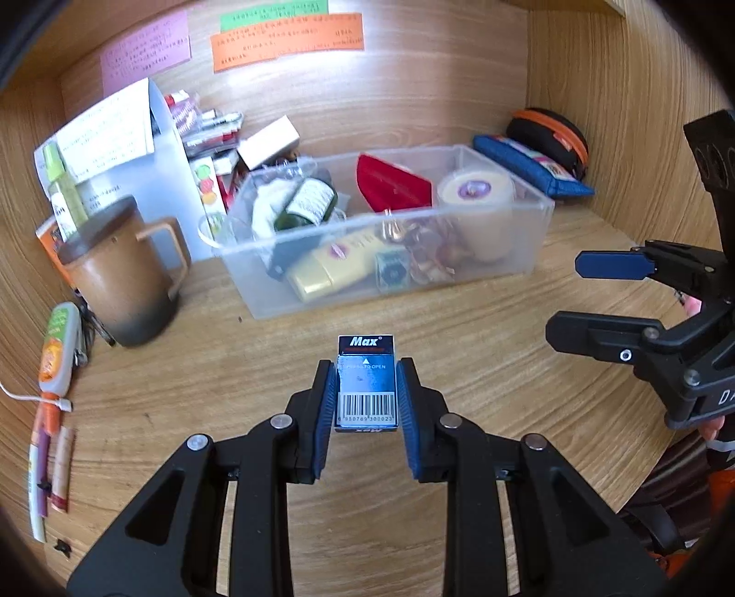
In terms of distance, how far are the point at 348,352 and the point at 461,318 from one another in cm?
11.2

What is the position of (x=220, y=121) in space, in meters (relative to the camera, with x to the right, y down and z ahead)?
(-0.171, -0.205, 0.248)

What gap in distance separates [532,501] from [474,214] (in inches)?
6.86

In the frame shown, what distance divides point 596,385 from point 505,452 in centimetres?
15.1

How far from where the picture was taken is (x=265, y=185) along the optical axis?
26.9 centimetres

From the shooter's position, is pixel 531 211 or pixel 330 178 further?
pixel 330 178

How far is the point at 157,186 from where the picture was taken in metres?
0.220

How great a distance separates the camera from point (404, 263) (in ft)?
0.670

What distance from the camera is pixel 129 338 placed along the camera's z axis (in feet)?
0.602

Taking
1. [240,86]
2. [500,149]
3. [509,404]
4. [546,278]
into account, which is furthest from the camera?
[500,149]

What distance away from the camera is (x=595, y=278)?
0.475 feet

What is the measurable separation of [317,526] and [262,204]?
0.254 meters

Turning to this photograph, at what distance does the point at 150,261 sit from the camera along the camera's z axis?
184mm

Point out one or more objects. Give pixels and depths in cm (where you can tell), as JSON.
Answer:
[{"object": "tub", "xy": [476, 198]}, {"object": "green bottle", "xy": [306, 205], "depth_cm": 21.1}, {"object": "brown mug", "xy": [122, 276]}, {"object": "red pouch", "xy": [391, 191], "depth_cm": 22.3}, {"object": "blue box", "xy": [366, 384], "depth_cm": 11.9}, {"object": "yellow tube", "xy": [336, 269], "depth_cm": 19.5}]

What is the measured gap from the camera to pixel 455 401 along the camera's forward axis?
0.159m

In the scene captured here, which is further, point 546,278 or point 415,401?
point 546,278

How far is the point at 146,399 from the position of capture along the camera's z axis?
159 millimetres

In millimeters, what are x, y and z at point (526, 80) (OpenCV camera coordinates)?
(300, -411, 350)
